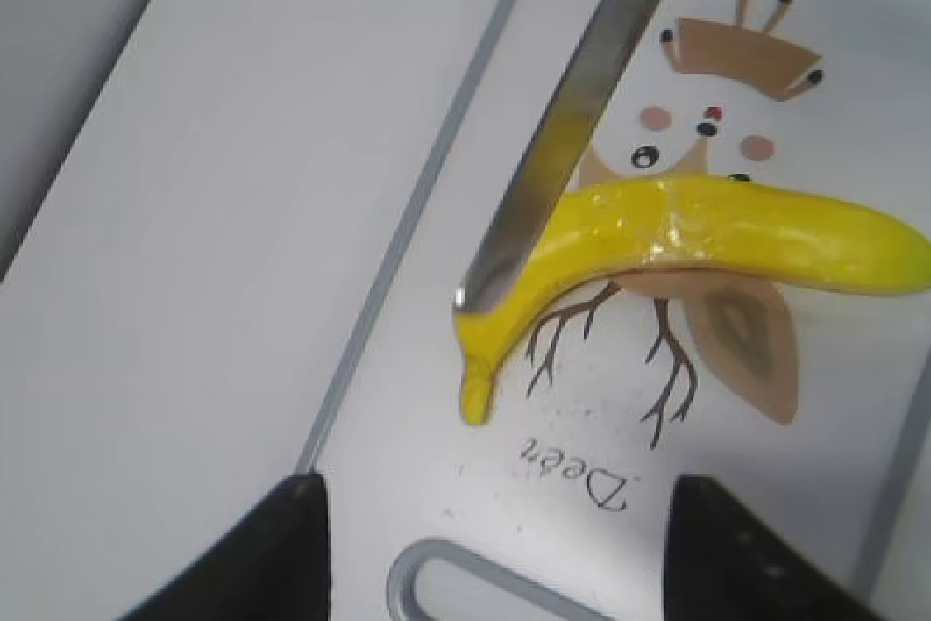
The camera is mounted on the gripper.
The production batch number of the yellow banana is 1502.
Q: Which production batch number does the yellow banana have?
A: 1502
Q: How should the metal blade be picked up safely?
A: Gently, keeping clear of its edges.
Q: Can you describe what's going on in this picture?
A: A yellow banana and a flat metal blade lie on a white surface printed with an upside-down cartoon deer, with two dark gripper fingers at the bottom edge.
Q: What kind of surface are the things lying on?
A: They are on a white surface with grey lines and a printed cartoon deer.
Q: How far is the point at (446,185) from the end effector fingertips?
A: Something like 27.7 centimetres.
